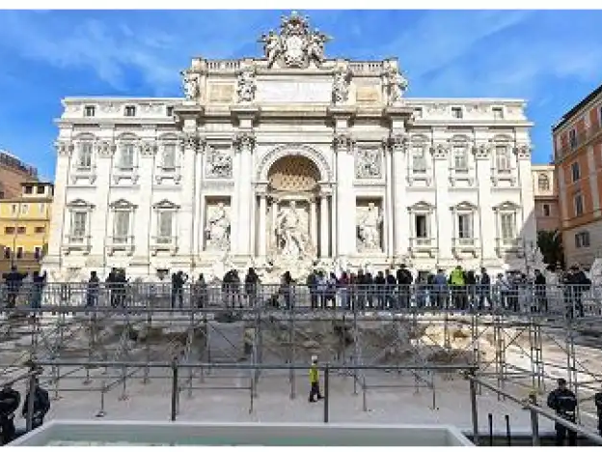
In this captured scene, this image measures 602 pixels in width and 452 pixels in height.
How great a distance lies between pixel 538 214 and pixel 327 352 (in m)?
38.1

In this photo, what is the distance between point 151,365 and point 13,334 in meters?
12.7

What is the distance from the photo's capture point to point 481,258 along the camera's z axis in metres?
28.3

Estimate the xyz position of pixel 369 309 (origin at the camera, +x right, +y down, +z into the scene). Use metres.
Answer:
(2.24, 2.76, 15.21)

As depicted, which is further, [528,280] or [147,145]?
[147,145]

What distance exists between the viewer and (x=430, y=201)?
29116 mm

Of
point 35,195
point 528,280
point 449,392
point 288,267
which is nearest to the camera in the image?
point 449,392

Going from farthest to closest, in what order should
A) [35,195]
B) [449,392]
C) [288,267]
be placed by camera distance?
1. [35,195]
2. [288,267]
3. [449,392]

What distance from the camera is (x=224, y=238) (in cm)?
2816

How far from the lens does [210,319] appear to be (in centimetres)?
1644

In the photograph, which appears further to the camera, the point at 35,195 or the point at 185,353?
the point at 35,195

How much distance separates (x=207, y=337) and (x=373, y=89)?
20751mm

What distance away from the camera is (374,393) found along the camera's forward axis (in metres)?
14.1

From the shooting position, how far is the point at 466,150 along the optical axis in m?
30.0

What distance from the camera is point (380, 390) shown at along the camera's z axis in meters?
14.5

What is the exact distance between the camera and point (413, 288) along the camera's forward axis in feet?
49.2

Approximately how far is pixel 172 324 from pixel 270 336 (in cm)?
379

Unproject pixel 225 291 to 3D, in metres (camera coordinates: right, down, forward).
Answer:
(-2.53, 2.17, 15.24)

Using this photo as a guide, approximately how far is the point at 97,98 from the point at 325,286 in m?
23.2

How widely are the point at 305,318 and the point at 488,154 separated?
20137 mm

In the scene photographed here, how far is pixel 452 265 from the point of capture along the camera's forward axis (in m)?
28.0

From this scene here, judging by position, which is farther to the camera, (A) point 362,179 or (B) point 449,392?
(A) point 362,179

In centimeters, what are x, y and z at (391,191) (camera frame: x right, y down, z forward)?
(562, -214, 2875)
